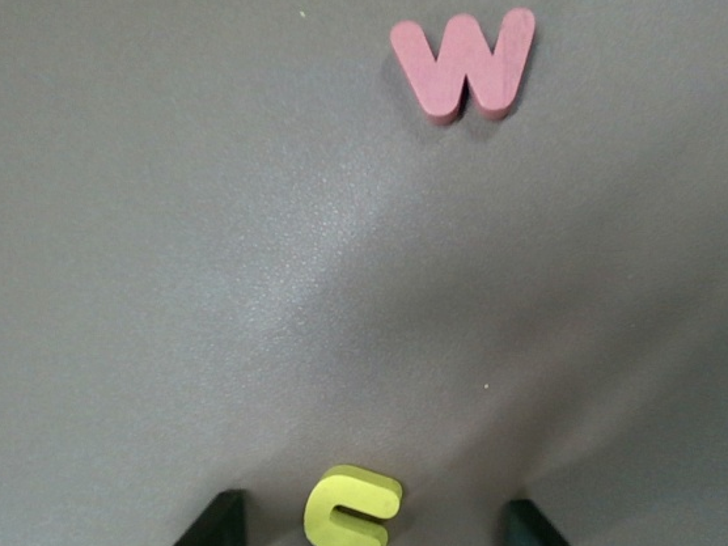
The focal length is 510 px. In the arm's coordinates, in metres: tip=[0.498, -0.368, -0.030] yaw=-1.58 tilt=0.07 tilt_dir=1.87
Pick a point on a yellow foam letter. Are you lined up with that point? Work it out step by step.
Yellow foam letter: at (341, 534)
Going straight down, the gripper lands at: (378, 506)
Offset right in the picture ≈ -0.007 m
Offset up in the picture ≈ 0.005 m (as if seen from straight overhead; perspective puts the point's pixel below the landing spot)
Picture right, in the arm's axes = (cos(yaw), sin(yaw)) = (cos(-1.58), sin(-1.58)) = (-0.009, -1.000)
Picture up, in the arm's axes = (-sin(yaw), cos(yaw)) = (1.000, -0.009)
Move = offset right * picture right + offset up * picture up = -0.007 * (-0.009, -1.000) + 0.005 * (1.000, -0.009) = (0.005, 0.007) m
Goal = tip + move = (0.498, -0.368) + (0.005, 0.007) = (0.503, -0.361) m
Distance to move = sqrt(0.005^2 + 0.007^2) = 0.009 m
Lined up (within 0.02 m)? 0.009 < 0.02, so yes
